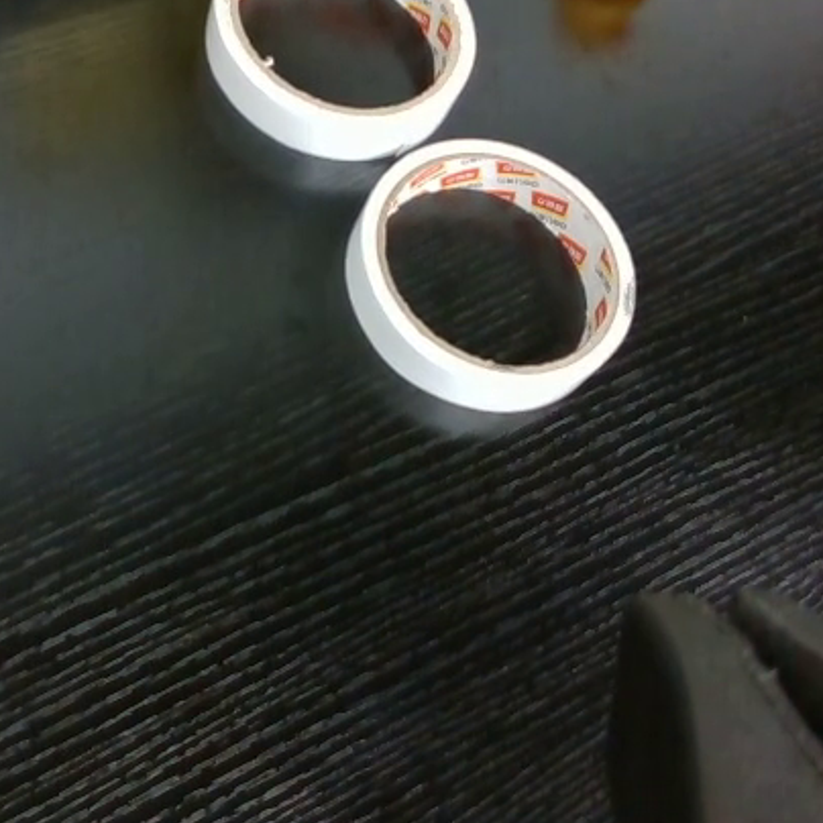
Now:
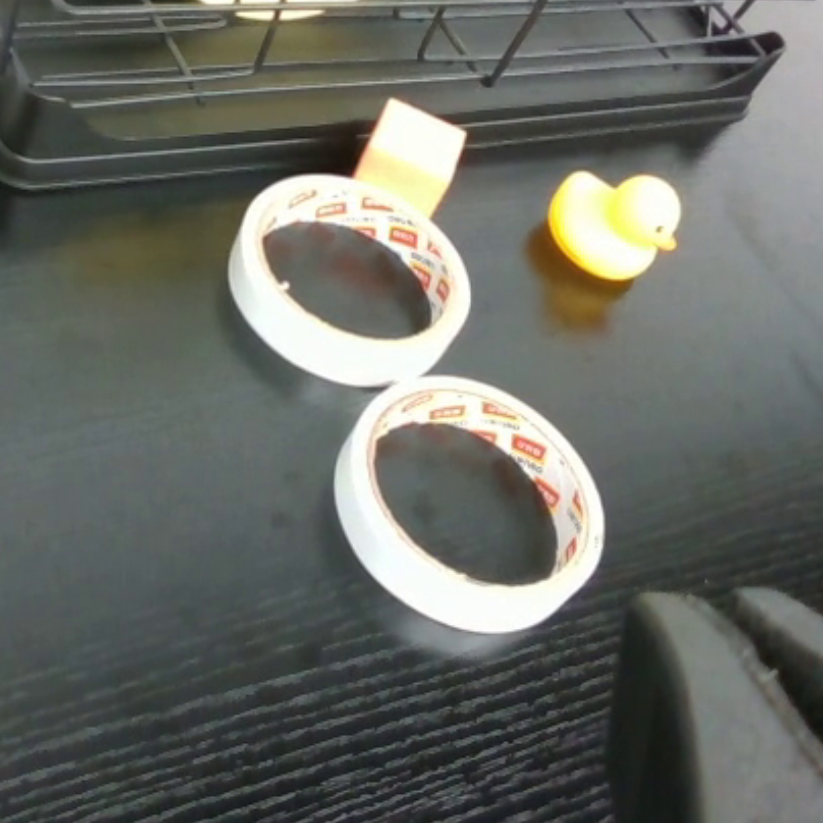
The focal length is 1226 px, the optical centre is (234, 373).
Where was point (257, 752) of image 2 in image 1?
[296, 572]
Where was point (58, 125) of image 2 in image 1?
out of view
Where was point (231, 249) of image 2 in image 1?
[206, 23]
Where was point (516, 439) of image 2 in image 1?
[536, 195]
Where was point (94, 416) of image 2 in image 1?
[83, 242]
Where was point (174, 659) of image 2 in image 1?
[201, 490]
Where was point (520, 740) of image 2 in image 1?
[560, 517]
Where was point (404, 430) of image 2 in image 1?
[415, 202]
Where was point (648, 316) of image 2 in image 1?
[673, 22]
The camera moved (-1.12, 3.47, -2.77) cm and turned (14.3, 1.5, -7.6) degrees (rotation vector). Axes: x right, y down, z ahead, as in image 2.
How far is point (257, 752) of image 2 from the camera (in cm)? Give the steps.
Same point in image 1: (296, 572)
Lens distortion: small
With the camera's turn undone = (296, 572) rotated by (-14.3, -1.5, 7.6) degrees = (217, 910)
Disparity in y = 910 - 752 = 158 px
Pixels from centre = 910 - 373 = 537 px
Depth = (focal length * move down - pixels from centre * move ahead) / disparity = (1226 * 3.47 - 537 * (-2.77)) / 158 = (4254.22 - (-1487.49)) / 158 = 5741.71 / 158 = 36.3 cm
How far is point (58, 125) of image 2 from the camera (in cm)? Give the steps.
Same point in image 1: out of view, so can't triangulate
Depth by eye ≈ 46.8 cm
